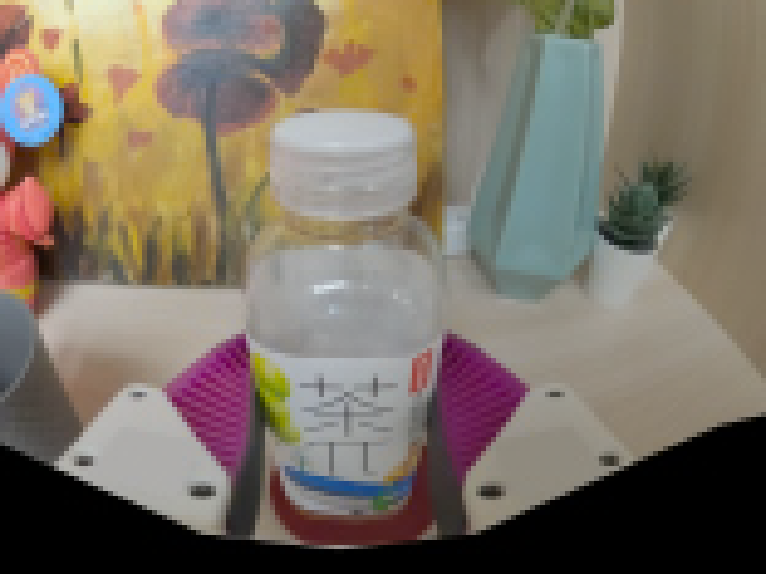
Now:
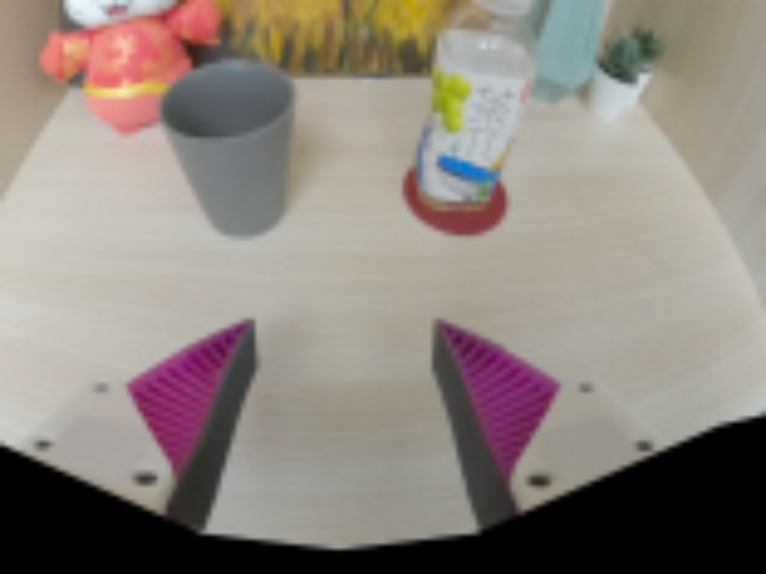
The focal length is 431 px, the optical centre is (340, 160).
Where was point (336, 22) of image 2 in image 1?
[208, 217]
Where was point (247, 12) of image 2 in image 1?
[99, 202]
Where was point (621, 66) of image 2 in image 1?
[632, 228]
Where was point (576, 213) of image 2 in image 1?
hidden
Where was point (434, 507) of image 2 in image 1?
out of view
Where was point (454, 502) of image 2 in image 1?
out of view
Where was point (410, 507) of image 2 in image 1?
out of view
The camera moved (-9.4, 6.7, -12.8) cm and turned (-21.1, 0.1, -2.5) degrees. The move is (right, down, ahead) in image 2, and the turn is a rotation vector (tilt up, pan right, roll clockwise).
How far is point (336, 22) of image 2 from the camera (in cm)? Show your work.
Same point in image 1: (208, 217)
Lens distortion: small
Corrected for the turn = (208, 217) rotated by (21.1, -0.1, 2.5) degrees = (205, 50)
Disparity in x = 205 - 336 = -131 px
Pixels from centre = 205 - 340 = -135 px
Depth = (focal length * move right - pixels from centre * move ahead) / disparity = (431 * (-9.4) - (-135) * (-12.8)) / (-131) = (-4051.4 - 1728) / (-131) = -5779.4 / (-131) = 44.1 cm
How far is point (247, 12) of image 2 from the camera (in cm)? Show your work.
Same point in image 1: (99, 202)
Lens distortion: too large to triangulate
Depth: about 41.8 cm
